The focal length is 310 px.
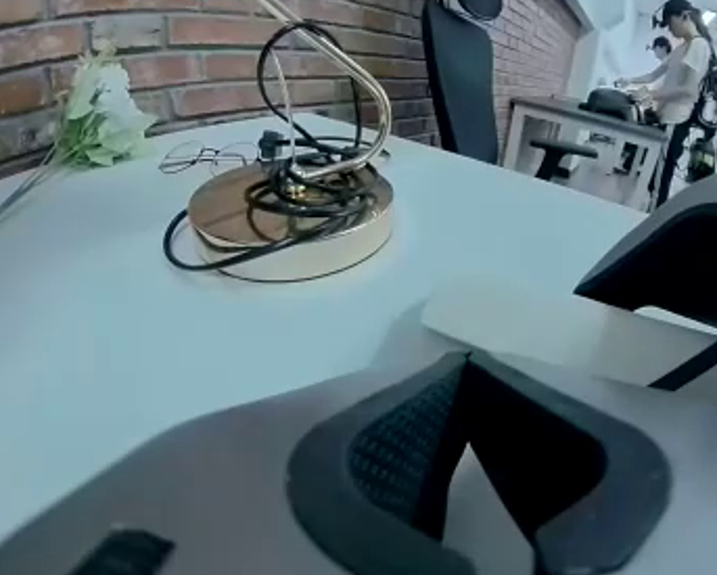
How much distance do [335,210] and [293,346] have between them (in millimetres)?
87

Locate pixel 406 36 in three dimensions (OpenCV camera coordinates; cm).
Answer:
(8.6, -66.3, 66.8)

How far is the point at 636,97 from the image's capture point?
103.9cm

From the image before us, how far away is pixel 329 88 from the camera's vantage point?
24.63 inches

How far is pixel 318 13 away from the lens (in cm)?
50.6

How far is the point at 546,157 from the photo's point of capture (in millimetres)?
905

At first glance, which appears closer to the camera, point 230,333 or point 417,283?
point 230,333

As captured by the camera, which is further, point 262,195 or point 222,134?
point 222,134

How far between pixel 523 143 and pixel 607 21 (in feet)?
5.62

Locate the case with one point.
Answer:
(559,337)

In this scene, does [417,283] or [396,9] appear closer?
[417,283]

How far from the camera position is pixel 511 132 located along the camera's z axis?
136.4 cm

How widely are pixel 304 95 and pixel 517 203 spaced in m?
0.54

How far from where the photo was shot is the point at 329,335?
0.16 meters

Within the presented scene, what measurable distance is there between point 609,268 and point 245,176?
247 mm

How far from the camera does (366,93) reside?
2.286ft

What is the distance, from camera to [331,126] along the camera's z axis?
0.49 metres

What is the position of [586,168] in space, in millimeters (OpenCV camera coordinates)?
(2187, -1095, 2350)
